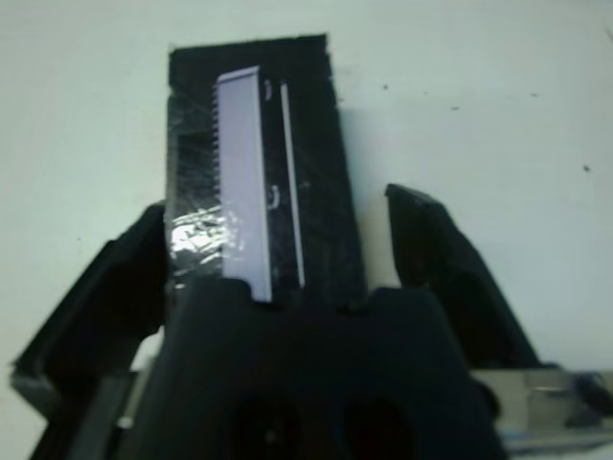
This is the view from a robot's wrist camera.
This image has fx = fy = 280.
1. Order the point at x=245, y=167 and the point at x=70, y=141 by distance to the camera: which is closest? Return JSON.
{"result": "point at x=245, y=167"}
2. Estimate depth: the point at x=16, y=111. Measure in millimetres. Return JSON.
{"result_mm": 117}
3. How far apart are the point at x=429, y=184 and the point at x=16, y=111 in real space, point to point in millimetres? Return JSON.
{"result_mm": 172}
